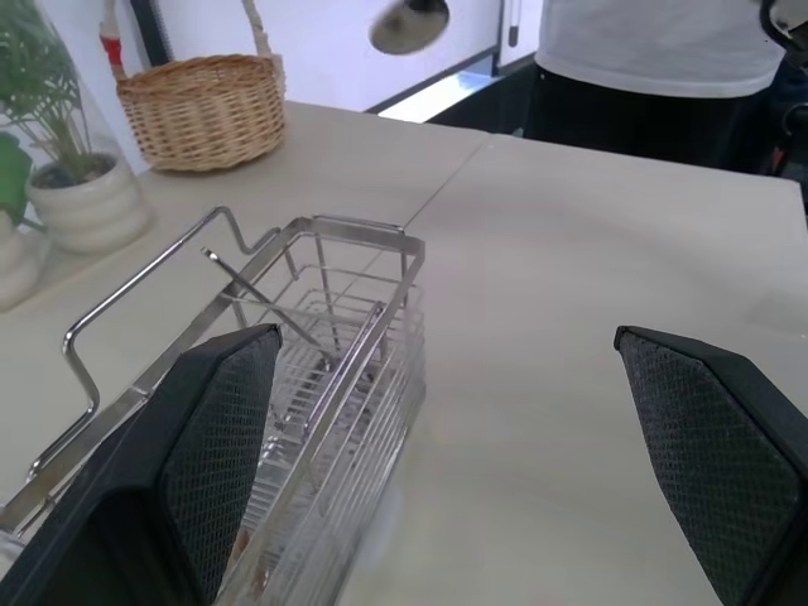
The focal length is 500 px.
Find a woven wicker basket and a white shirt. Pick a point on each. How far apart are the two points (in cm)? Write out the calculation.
Woven wicker basket: at (201, 114), depth ≈ 57.9 cm
White shirt: at (658, 49), depth ≈ 76.0 cm
Offset in the image plane ≈ 65.3 cm
Depth offset = 76.0 − 57.9 = 18.1 cm
Distance = √(offset in the image plane² + depth offset²) = √(65.3² + 18.1²) = 67.8 cm
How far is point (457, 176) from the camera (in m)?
0.606
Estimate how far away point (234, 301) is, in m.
0.247
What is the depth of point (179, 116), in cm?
57.8
